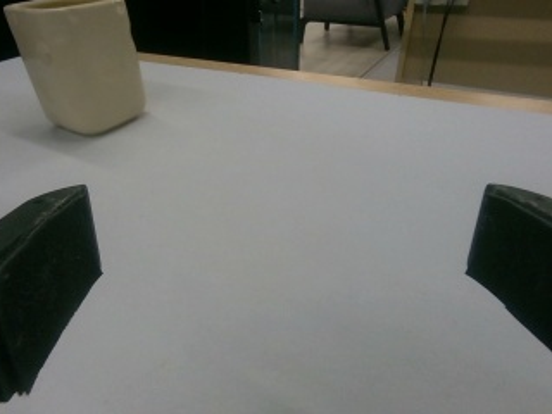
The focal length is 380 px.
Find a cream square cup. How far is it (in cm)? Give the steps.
Pixel: (80, 61)
Endpoints: (30, 75), (136, 50)
Apparent size = √((136 − 30)² + (75 − 50)²) = 109 px
True size ≈ 9.5 cm
Distance from the camera = focal length × true size / apparent size = 380 × 9.5 / 109 = 33.1 cm
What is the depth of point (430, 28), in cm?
136.9
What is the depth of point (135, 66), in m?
0.355
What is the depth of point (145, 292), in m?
0.196
